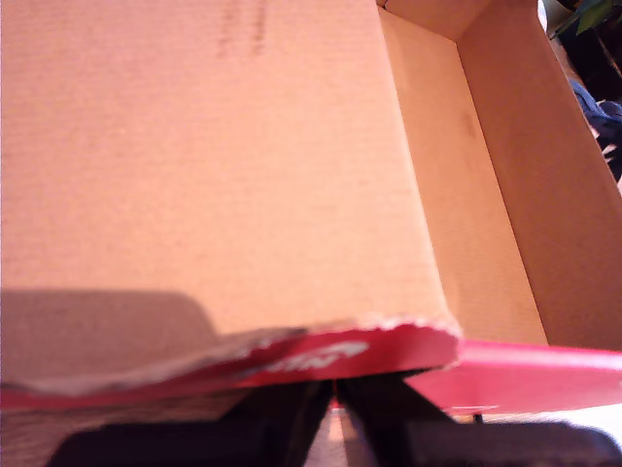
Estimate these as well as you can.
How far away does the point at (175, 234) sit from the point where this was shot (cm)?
Estimated at 8.4 cm.
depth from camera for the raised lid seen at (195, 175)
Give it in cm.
Around 8.8 cm.
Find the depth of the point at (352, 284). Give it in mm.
It's roughly 85 mm from the lens.
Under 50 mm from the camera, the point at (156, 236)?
No
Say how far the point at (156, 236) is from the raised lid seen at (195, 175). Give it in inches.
That's roughly 0.6 in.
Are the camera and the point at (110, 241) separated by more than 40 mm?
Yes
